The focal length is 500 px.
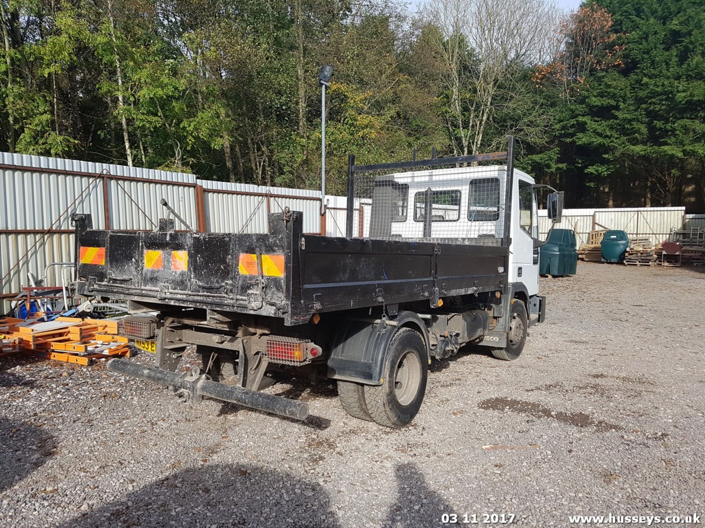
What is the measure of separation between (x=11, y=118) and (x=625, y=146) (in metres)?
32.5

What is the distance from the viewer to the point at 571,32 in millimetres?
33312

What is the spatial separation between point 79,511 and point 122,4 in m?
16.2

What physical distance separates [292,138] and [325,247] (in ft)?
58.7

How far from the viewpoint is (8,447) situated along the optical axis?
13.4 ft

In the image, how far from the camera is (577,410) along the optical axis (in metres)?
5.07

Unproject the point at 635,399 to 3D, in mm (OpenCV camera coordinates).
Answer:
(3107, 1486, 5453)

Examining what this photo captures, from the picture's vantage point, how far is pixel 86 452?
4.00 m

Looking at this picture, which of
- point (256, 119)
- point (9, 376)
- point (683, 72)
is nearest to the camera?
point (9, 376)

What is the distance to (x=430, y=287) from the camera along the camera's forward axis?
4656mm

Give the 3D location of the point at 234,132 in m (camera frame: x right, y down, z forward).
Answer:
(-4.64, -5.16, 19.50)

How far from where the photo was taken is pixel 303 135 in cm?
2030

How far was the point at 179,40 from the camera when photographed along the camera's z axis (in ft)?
58.6

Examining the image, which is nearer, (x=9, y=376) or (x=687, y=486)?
(x=687, y=486)

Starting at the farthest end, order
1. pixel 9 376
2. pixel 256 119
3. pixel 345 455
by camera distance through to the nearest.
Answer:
1. pixel 256 119
2. pixel 9 376
3. pixel 345 455

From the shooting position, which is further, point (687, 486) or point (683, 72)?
point (683, 72)

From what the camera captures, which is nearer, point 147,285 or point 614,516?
point 614,516

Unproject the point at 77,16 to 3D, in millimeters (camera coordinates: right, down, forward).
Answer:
(-8204, -7404, 14820)

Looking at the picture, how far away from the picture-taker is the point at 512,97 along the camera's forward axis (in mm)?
27266

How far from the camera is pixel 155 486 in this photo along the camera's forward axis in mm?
3475

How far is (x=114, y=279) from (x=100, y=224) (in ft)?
19.3

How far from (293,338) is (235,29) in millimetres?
17277

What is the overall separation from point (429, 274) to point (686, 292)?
1369 cm
